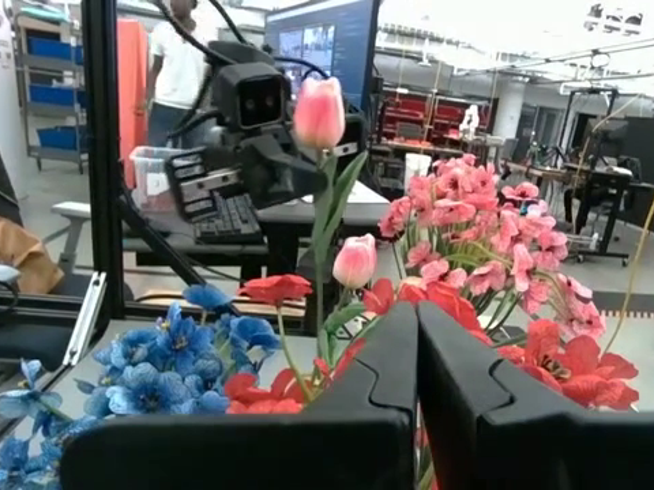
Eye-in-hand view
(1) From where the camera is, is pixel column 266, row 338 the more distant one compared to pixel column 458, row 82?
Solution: Nope
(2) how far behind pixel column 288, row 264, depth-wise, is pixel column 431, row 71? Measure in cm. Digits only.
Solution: 403.0
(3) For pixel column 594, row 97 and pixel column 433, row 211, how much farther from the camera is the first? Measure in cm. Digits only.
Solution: 445.7
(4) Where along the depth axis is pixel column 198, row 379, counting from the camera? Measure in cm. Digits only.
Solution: 23.3
